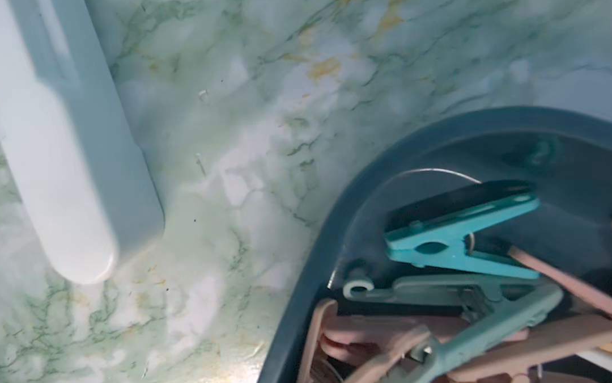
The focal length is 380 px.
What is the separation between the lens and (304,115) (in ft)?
0.538

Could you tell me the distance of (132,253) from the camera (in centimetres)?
13.7

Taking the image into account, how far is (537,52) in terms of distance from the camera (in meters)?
0.164

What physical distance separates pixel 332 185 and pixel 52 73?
0.115 m

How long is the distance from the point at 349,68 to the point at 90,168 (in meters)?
0.108

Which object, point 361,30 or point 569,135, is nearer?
point 569,135

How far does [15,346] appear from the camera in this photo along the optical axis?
17.5 centimetres

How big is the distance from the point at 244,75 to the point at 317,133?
38mm

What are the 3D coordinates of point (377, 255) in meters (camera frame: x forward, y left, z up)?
(0.162, -0.028, -0.025)

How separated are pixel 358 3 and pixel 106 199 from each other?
0.120 meters

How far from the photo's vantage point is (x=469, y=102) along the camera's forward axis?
0.167 metres

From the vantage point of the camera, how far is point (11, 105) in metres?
0.115

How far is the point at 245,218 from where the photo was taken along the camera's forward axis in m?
0.168

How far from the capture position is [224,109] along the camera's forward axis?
16.1 centimetres

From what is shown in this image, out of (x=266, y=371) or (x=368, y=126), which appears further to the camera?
(x=368, y=126)

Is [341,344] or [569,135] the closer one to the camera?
[569,135]

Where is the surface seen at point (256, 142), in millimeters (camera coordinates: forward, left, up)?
(164, 22, 20)
